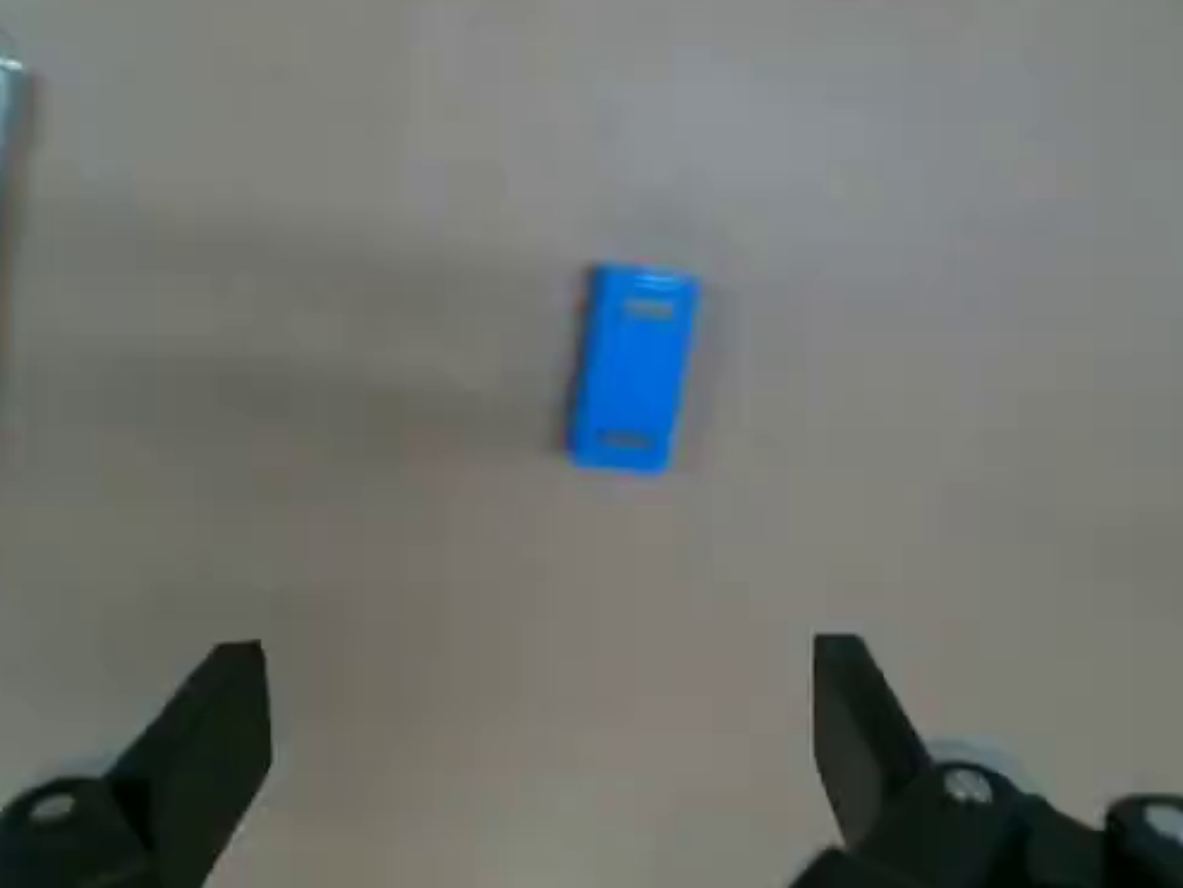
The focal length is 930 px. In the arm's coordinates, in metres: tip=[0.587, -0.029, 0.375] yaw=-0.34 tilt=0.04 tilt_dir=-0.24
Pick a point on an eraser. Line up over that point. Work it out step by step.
Eraser: pixel (631, 365)
Going straight down, the gripper lands at: (557, 342)
Offset right in the image ~ 0.039 m
Offset up in the image ~ -0.008 m
Image right, in the arm's axes = (cos(yaw), sin(yaw)) = (cos(-0.34), sin(-0.34)) = (0.943, -0.333)
Image up, in the arm's axes = (-sin(yaw), cos(yaw)) = (0.333, 0.943)
Move = offset right * image right + offset up * image up = 0.039 * (0.943, -0.333) + (-0.008) * (0.333, 0.943) = (0.034, -0.021) m
Goal = tip + move = (0.587, -0.029) + (0.034, -0.021) = (0.621, -0.050) m
Length of the move = sqrt(0.034**2 + (-0.021)**2) = 0.040 m
Lined up before the move (within 0.02 m)? 0.040 >= 0.02, so no
